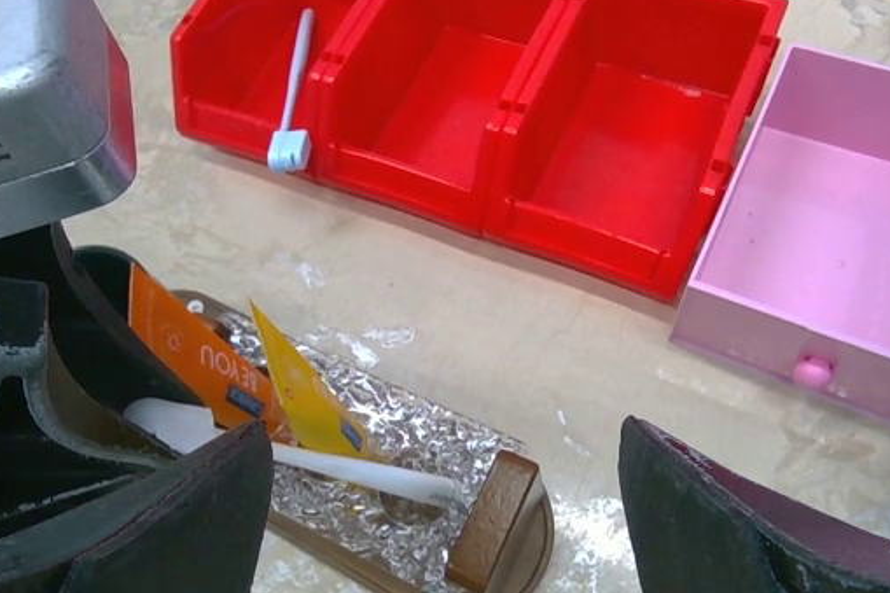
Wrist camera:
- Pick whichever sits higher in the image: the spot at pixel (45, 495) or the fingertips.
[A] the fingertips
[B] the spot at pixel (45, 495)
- [A] the fingertips
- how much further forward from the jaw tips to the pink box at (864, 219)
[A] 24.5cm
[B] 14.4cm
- [A] 24.5cm
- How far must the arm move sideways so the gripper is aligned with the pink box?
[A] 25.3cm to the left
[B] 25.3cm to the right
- [B] 25.3cm to the right
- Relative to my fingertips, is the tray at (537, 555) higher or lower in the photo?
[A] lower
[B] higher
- [A] lower
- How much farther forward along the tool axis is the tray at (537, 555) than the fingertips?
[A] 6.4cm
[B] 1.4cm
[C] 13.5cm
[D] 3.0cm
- [A] 6.4cm
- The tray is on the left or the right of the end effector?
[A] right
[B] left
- [A] right
